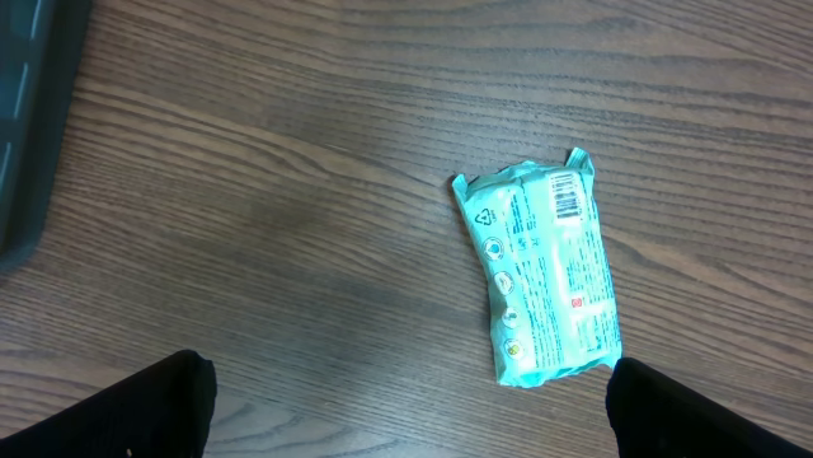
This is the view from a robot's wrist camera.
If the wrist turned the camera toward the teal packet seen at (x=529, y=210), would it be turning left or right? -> Right.
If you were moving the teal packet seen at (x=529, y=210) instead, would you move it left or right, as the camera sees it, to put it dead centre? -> Left.
